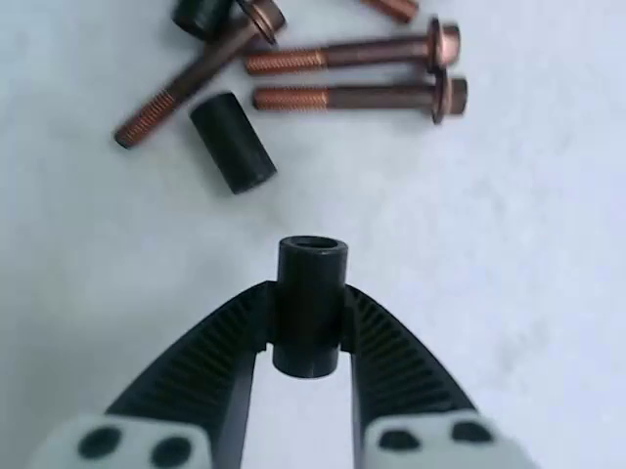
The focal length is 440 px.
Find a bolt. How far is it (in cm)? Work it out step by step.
Position in the image: (435, 49)
Opposite edges: (245, 62), (460, 40)
Size in pixels = sqrt((460 - 245)^2 + (62 - 40)^2) = 216 px
Physical size ≈ 7.5 cm
Distance from the camera = focal length * physical size / size in pixels = 440 * 7.5 / 216 = 15.3 cm
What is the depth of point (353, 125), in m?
0.166
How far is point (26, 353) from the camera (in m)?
0.175
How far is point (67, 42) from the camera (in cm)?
16.9
